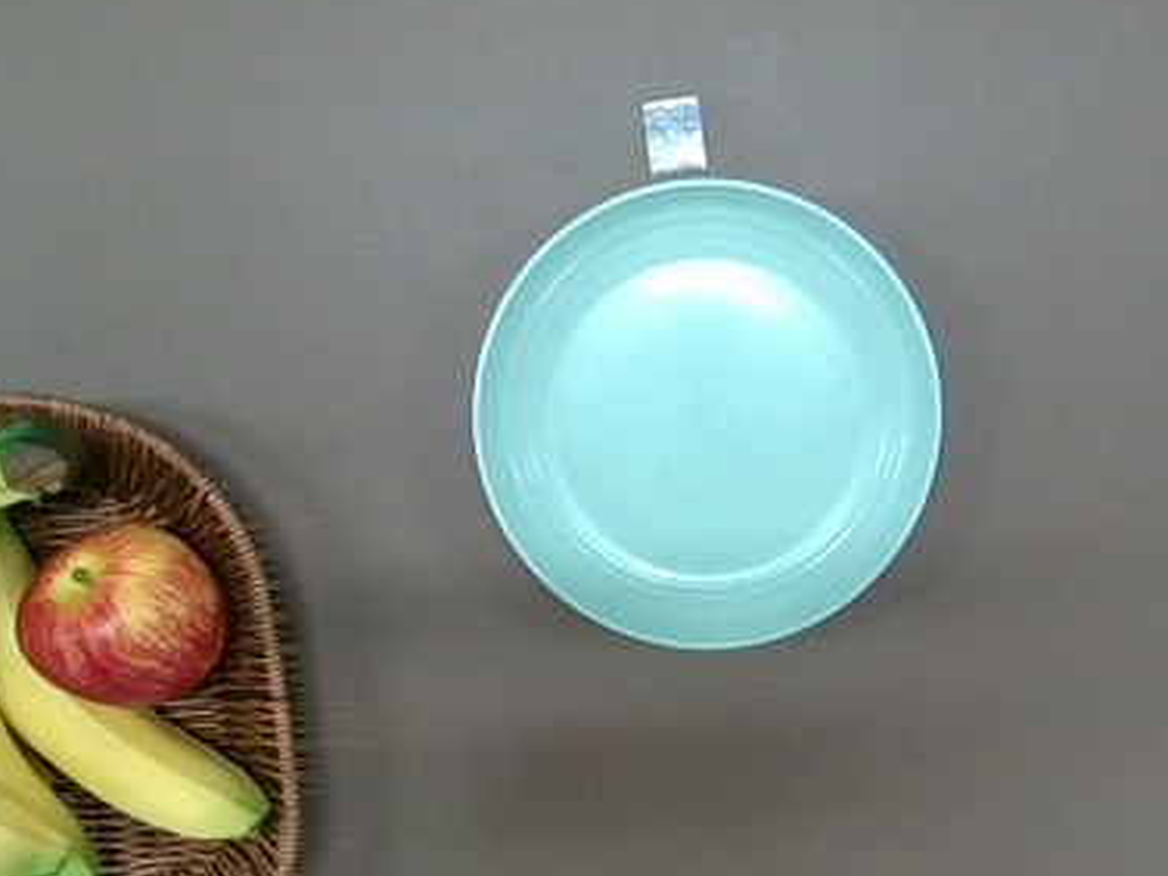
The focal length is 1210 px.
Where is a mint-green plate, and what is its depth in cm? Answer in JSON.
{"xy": [709, 380], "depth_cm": 52.5}
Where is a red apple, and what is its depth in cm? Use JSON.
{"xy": [122, 619], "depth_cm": 48.0}
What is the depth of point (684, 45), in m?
0.51
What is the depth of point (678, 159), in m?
0.51
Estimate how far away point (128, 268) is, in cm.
52.1
